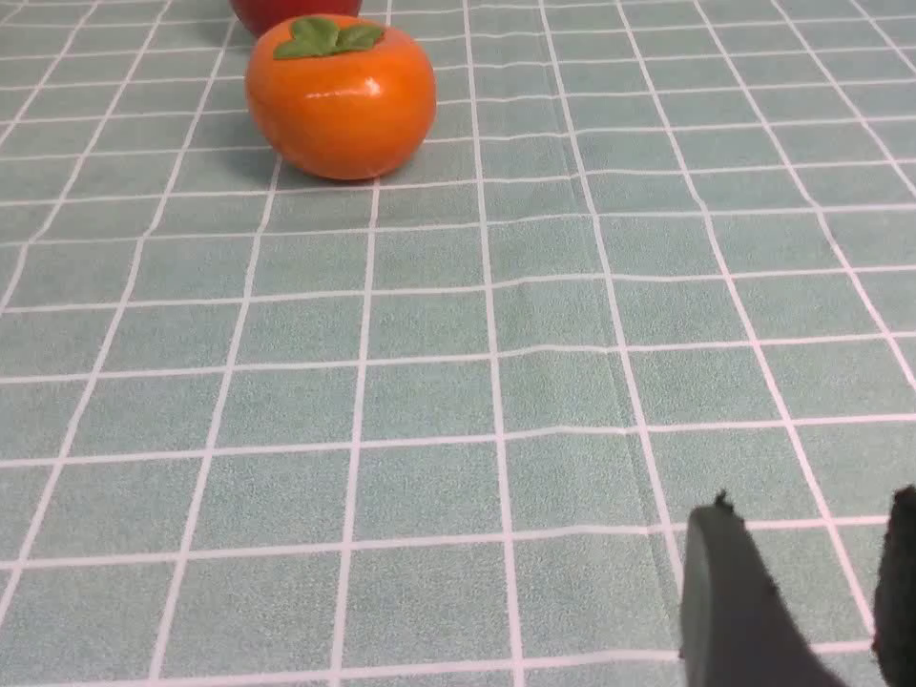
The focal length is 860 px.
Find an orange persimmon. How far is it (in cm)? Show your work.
Location: (339, 77)
Edge pixels: (246, 71), (432, 122)
Span in pixels = √((432 − 246)² + (122 − 71)²) = 193 px
Actual span ≈ 8.4 cm
Depth = focal length × actual span / span in pixels = 860 × 8.4 / 193 = 37.4 cm
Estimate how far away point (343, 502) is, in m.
0.282
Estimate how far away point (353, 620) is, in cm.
25.1
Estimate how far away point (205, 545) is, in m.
0.273
